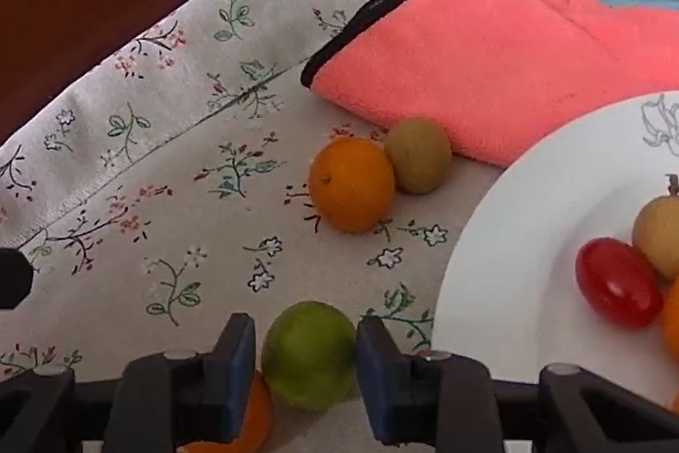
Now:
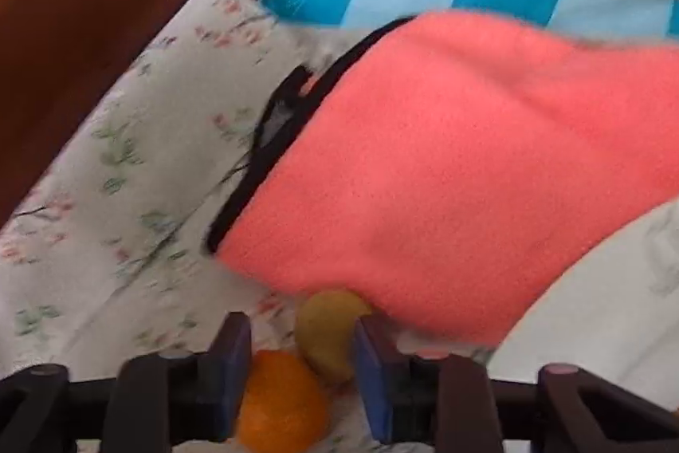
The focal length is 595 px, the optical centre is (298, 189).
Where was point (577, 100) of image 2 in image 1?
[604, 24]
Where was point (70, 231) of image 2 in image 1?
[179, 60]
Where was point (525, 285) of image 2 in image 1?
[550, 124]
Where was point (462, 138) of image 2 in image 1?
[518, 28]
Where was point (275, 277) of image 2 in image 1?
[358, 101]
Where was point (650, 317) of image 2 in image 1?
[640, 158]
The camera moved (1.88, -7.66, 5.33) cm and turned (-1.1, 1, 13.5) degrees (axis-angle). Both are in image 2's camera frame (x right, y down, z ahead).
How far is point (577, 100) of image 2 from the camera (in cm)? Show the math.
In image 1: (604, 24)
Lens distortion: too large to triangulate
Depth ≈ 17.6 cm
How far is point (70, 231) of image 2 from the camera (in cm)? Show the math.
In image 1: (179, 60)
Lens distortion: too large to triangulate
Depth ≈ 25.5 cm
